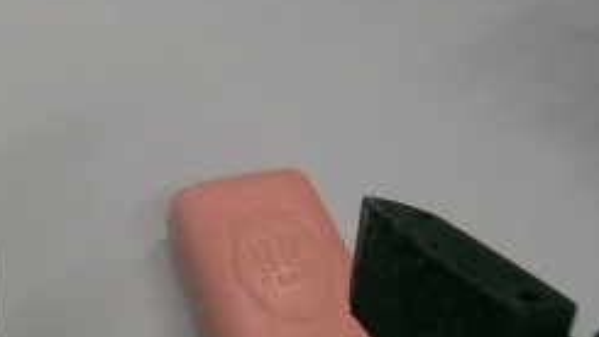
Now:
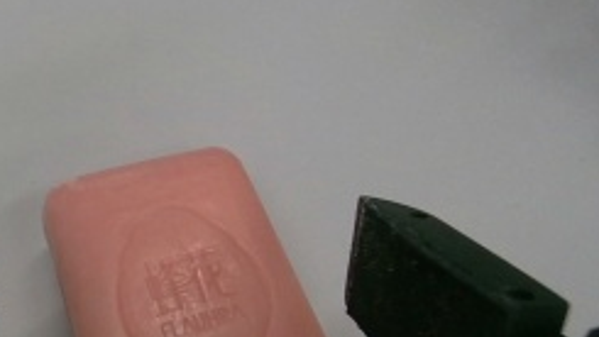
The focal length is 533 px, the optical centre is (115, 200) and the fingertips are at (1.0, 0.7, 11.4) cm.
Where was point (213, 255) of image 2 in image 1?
[294, 237]
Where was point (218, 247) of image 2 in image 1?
[297, 232]
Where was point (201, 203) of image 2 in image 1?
[284, 204]
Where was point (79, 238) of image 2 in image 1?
[201, 222]
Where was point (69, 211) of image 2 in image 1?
[192, 205]
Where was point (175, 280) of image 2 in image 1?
[269, 251]
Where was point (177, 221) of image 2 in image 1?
[268, 214]
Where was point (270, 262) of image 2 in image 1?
[332, 244]
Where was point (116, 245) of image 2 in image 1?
[228, 228]
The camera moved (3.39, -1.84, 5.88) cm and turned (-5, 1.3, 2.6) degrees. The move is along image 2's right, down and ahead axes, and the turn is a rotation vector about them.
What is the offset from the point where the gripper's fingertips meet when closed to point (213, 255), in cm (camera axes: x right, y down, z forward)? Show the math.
In image 1: (294, 237)
Lens distortion: small
Without the rotation = (294, 237) rotated by (5, -1.3, -2.6) degrees = (281, 183)
Shift in y = 183 - 255 = -72 px
Pixels from centre = 183 - 200 = -17 px
Depth = (focal length * move down - pixels from centre * move ahead) / shift = (533 * (-1.84) - (-17) * 5.88) / (-72) = (-980.72 - (-99.96)) / (-72) = -880.76 / (-72) = 12.2 cm
Right of the camera = (x - centre x) * depth / focal length = (213 - 115) * 12.2 / 533 = 2.2 cm
Down from the camera = (y - centre y) * depth / focal length = (255 - 200) * 12.2 / 533 = 1.3 cm
From the fingertips = (right, down, depth) - fingertips = (2.2, 1.3, 12.2) - (1.0, 0.7, 11.4) = (1.2, 0.6, 0.8) cm
Between the fingers? maybe
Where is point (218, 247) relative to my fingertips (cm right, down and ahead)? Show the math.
In image 1: (297, 232)
Lens distortion: small
Without the rotation = (297, 232) rotated by (5, -1.3, -2.6) degrees = (284, 177)
Shift in y = 177 - 247 = -70 px
Pixels from centre = 177 - 200 = -23 px
Depth = (focal length * move down - pixels from centre * move ahead) / shift = (533 * (-1.84) - (-23) * 5.88) / (-70) = (-980.72 - (-135.24)) / (-70) = -845.48 / (-70) = 12.1 cm
Right of the camera = (x - centre x) * depth / focal length = (218 - 115) * 12.1 / 533 = 2.3 cm
Down from the camera = (y - centre y) * depth / focal length = (247 - 200) * 12.1 / 533 = 1.1 cm
From the fingertips = (right, down, depth) - fingertips = (2.3, 1.1, 12.1) - (1.0, 0.7, 11.4) = (1.3, 0.4, 0.7) cm
Between the fingers? maybe
